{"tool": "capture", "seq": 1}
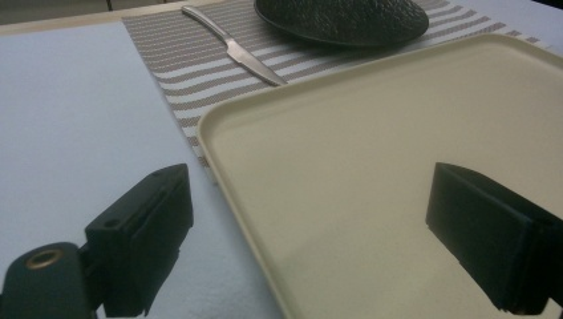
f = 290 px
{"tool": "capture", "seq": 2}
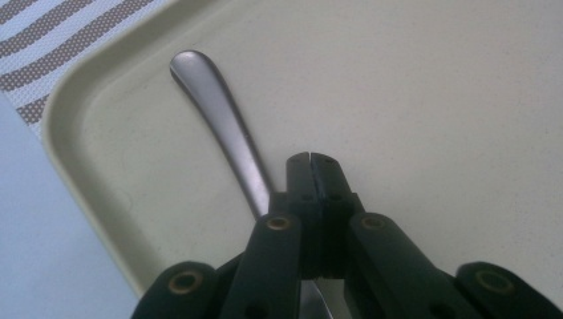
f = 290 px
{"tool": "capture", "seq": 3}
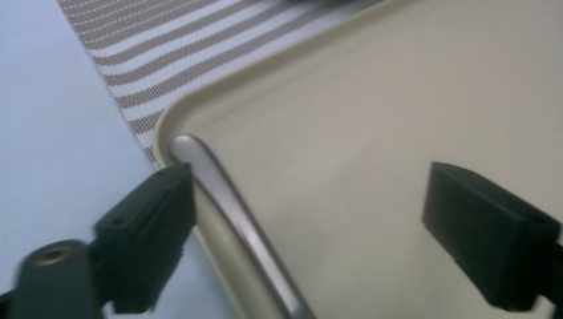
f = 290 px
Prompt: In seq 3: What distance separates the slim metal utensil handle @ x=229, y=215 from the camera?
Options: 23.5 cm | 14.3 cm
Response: 14.3 cm

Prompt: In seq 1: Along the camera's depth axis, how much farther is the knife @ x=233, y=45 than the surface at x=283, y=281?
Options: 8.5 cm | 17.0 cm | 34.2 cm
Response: 17.0 cm

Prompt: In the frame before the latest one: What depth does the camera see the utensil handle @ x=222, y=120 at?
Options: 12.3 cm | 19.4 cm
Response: 12.3 cm

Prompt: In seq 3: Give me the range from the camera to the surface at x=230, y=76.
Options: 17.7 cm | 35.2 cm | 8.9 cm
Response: 17.7 cm

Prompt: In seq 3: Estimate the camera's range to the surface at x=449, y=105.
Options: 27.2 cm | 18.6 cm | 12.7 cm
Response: 18.6 cm

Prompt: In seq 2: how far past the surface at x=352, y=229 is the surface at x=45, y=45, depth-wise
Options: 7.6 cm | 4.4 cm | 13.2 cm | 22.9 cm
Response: 7.6 cm

